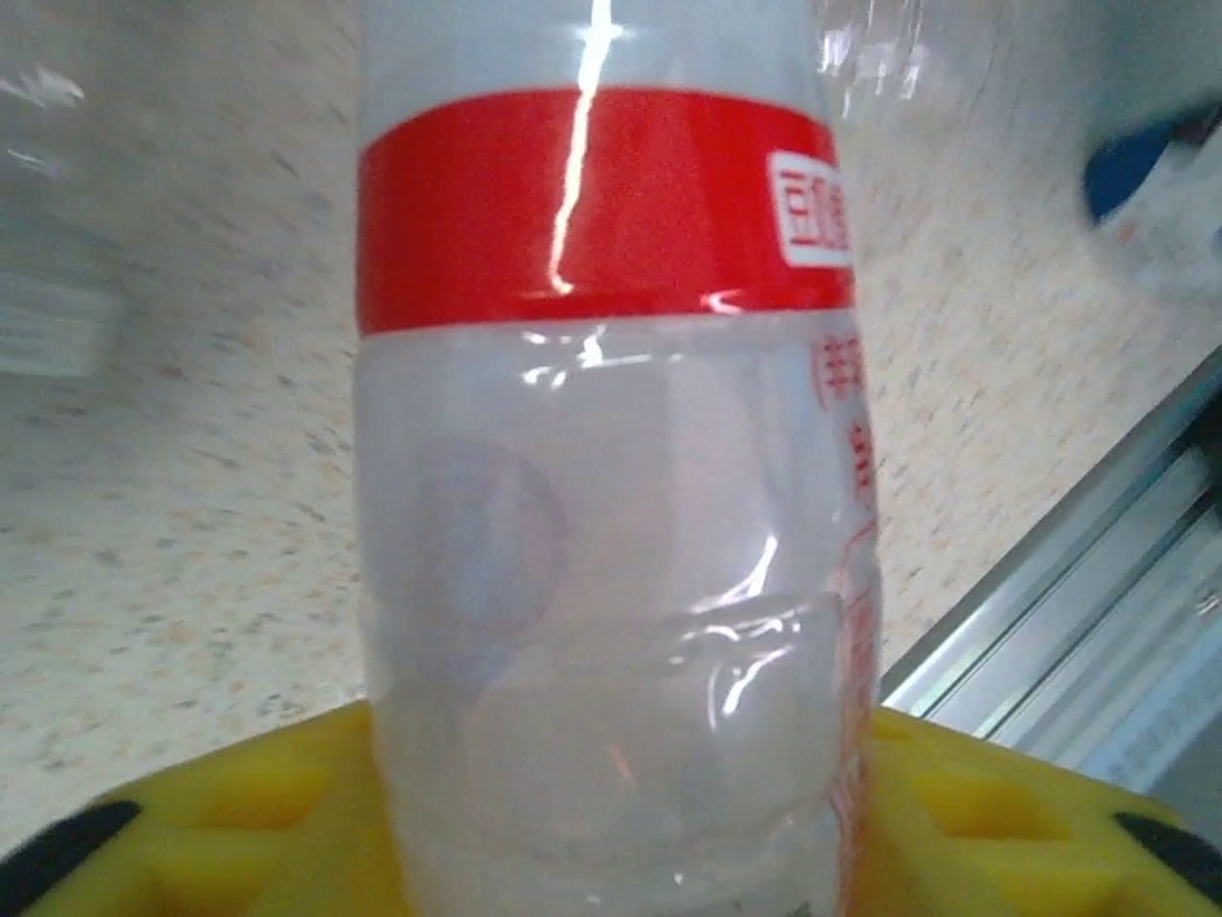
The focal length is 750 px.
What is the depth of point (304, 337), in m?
0.184
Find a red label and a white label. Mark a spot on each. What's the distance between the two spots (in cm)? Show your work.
Red label: at (545, 205), depth ≈ 5.4 cm
White label: at (808, 191), depth ≈ 6.1 cm
Offset across the image ≈ 2.1 cm
Depth offset = 6.1 - 5.4 = 0.7 cm
Total distance = √(offset across the image² + depth offset²) = √(2.1² + 0.7²) = 2.2 cm
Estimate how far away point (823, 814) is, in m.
0.062
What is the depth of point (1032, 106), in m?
0.245
